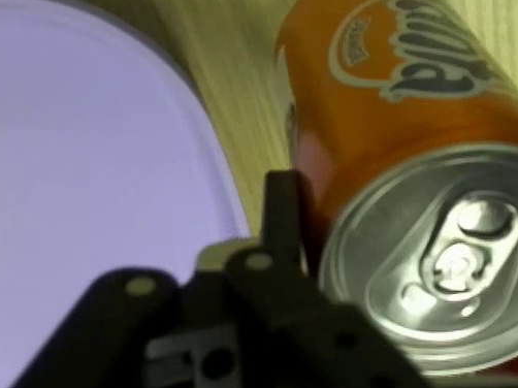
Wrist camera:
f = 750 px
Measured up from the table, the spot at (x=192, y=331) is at 14.2 centimetres.
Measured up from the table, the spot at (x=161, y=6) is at 0.0 centimetres.
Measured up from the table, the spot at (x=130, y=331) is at 14.7 centimetres.
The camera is 22.4 centimetres above the table.
